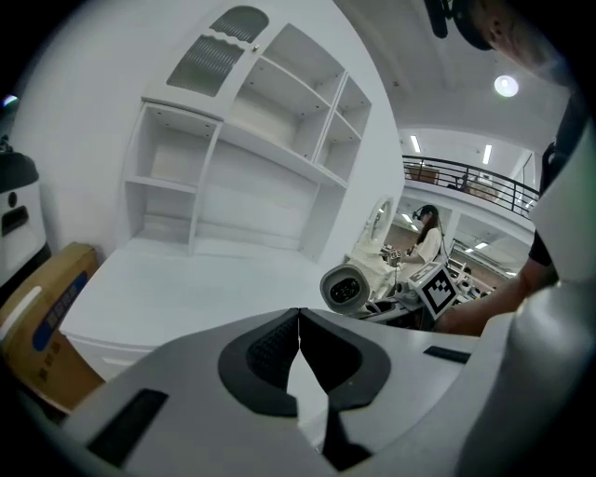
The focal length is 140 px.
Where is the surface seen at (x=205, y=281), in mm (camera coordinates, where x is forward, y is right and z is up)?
(384, -287, -132)

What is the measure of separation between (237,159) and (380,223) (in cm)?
202.8

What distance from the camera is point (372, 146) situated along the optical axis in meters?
1.11

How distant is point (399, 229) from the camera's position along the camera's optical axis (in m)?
4.91

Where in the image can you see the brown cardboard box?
[42,327]

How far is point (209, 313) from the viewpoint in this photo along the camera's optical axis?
289mm

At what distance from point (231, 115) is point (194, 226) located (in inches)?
21.82

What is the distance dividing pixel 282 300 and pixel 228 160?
0.68 metres

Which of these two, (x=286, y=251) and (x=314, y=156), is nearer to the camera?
(x=314, y=156)

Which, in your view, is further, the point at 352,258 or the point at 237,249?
the point at 352,258

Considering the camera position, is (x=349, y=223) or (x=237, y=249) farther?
(x=349, y=223)

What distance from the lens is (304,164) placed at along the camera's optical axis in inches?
24.15

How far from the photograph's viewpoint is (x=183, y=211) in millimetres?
569

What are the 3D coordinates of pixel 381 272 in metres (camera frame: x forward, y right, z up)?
(1.233, 0.816, -0.320)

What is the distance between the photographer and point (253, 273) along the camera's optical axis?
0.54 meters

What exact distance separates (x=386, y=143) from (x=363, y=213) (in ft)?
2.75

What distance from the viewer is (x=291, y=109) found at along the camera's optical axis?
61.9cm

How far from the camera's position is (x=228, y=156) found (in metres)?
0.59
